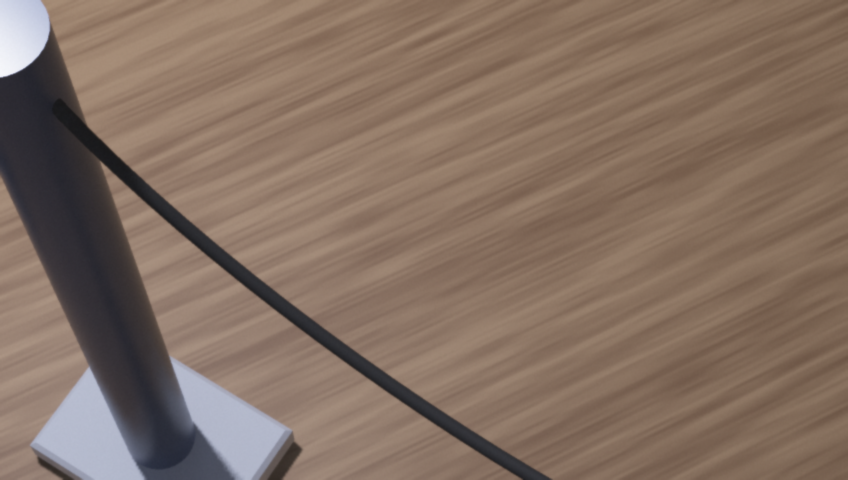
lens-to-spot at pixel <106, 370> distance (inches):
25.3
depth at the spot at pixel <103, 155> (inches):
19.5
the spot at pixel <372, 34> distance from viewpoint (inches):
32.9
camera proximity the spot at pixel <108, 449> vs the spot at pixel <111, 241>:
spot at pixel <111, 241>
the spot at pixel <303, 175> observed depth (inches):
31.8
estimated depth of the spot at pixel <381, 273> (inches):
31.0
